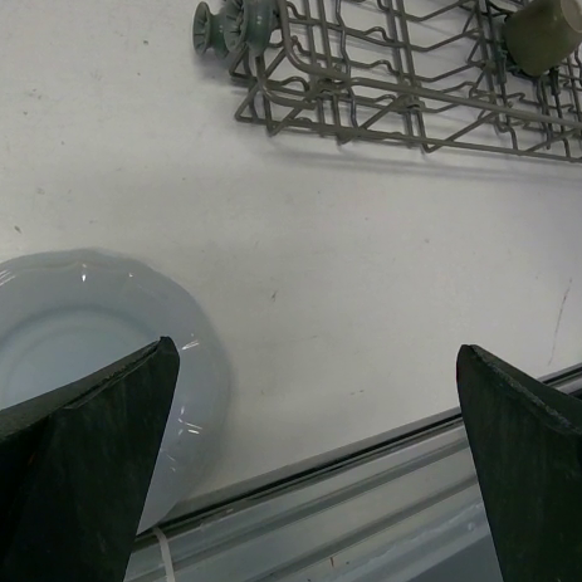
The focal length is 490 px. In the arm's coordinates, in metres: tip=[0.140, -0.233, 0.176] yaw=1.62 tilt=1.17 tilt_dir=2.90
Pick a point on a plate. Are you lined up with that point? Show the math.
Plate: at (42, 322)
Going straight down, the gripper lands at: (168, 371)
Error right in the image ≈ -0.068 m
Error up in the image ≈ 0.022 m
Image right, in the arm's axes = (cos(yaw), sin(yaw)) = (cos(1.62), sin(1.62)) = (-0.049, 0.999)
Image up, in the arm's axes = (-sin(yaw), cos(yaw)) = (-0.999, -0.049)
Move = error right × image right + error up × image up = -0.068 × (-0.049, 0.999) + 0.022 × (-0.999, -0.049) = (-0.019, -0.069) m
New position = tip + move = (0.140, -0.233) + (-0.019, -0.069) = (0.121, -0.302) m
Length of the move = √((-0.019)² + (-0.069)²) = 0.072 m
Lined up (within 0.02 m)? 0.072 ≥ 0.02, so no
